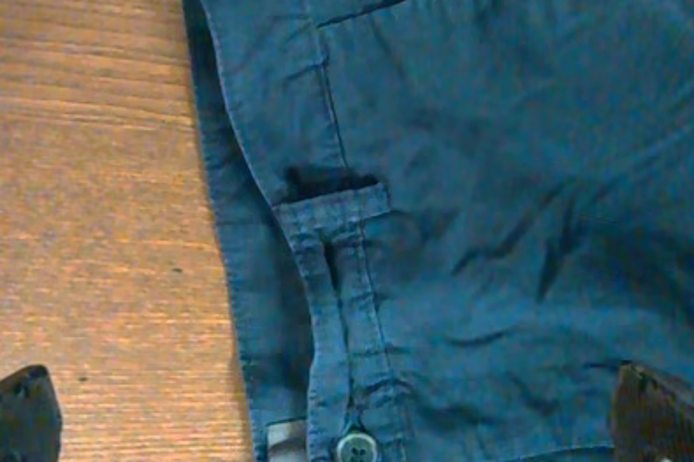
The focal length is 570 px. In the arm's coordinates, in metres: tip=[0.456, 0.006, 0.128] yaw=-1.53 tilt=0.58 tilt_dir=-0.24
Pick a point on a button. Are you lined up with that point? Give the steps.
Button: at (354, 452)
Going straight down, the gripper lands at: (276, 311)
Gap right in the image ≈ 0.029 m
Gap up in the image ≈ -0.052 m
Image right, in the arm's axes = (cos(yaw), sin(yaw)) = (cos(-1.53), sin(-1.53)) = (0.041, -0.999)
Image up, in the arm's axes = (-sin(yaw), cos(yaw)) = (0.999, 0.041)
Move = gap right × image right + gap up × image up = 0.029 × (0.041, -0.999) + (-0.052) × (0.999, 0.041) = (-0.051, -0.031) m
Goal = tip + move = (0.456, 0.006) + (-0.051, -0.031) = (0.405, -0.025) m
Distance to move = √((-0.051)² + (-0.031)²) = 0.060 m
Lined up (within 0.02 m)? 0.060 ≥ 0.02, so no
